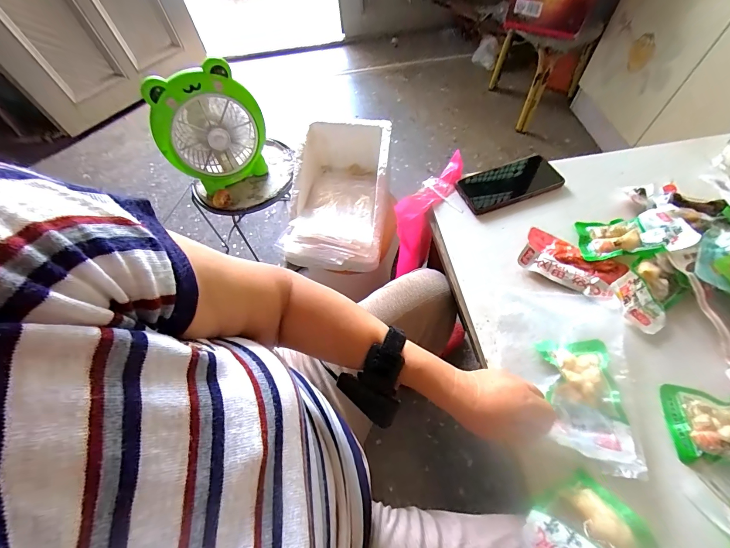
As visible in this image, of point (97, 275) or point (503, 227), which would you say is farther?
point (503, 227)

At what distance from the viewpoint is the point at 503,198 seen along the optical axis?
19.36 inches

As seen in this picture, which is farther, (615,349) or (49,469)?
(615,349)

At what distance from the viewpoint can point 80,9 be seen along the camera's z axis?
4.224 feet

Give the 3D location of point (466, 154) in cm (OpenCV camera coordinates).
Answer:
(40.3, -47.4, 127.0)

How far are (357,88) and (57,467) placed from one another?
169.3cm

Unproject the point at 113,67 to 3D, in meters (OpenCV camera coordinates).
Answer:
(-1.123, -0.919, 1.430)

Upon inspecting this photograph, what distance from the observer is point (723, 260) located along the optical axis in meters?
0.39

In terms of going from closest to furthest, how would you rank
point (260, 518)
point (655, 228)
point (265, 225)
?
point (260, 518) → point (655, 228) → point (265, 225)

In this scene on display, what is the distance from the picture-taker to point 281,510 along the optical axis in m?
0.21

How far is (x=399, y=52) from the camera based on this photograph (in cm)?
163.2

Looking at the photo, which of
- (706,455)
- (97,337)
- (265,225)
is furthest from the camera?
(265,225)

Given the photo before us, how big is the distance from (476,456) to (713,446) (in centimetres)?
50.2

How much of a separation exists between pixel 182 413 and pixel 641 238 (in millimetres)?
558

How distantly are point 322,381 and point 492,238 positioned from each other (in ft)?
1.07

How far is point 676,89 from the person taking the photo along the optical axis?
921 mm

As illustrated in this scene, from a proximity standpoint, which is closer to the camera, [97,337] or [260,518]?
[97,337]

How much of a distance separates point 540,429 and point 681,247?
1.034 ft

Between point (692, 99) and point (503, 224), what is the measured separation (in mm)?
947

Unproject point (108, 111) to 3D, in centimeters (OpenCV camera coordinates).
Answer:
(-125.4, -79.2, 156.7)

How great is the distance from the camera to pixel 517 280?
448mm

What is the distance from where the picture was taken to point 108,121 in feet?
4.79

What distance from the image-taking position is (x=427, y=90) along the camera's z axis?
4.652 feet
